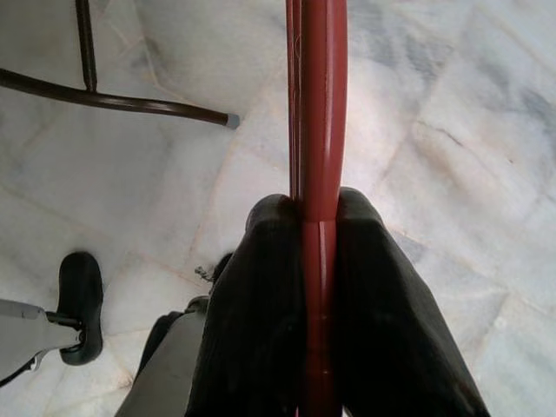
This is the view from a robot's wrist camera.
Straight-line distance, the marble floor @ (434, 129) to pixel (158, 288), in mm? ~567 mm
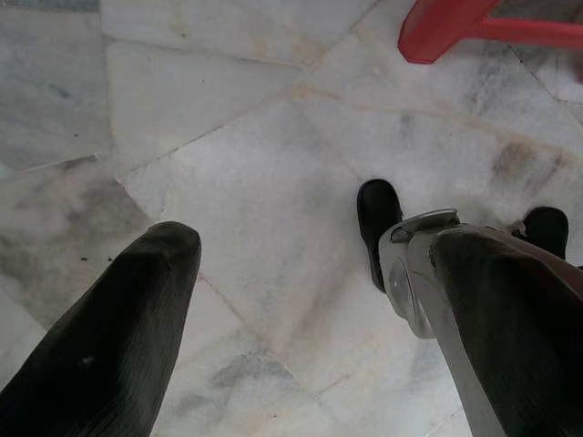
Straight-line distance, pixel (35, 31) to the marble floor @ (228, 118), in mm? ~367 mm
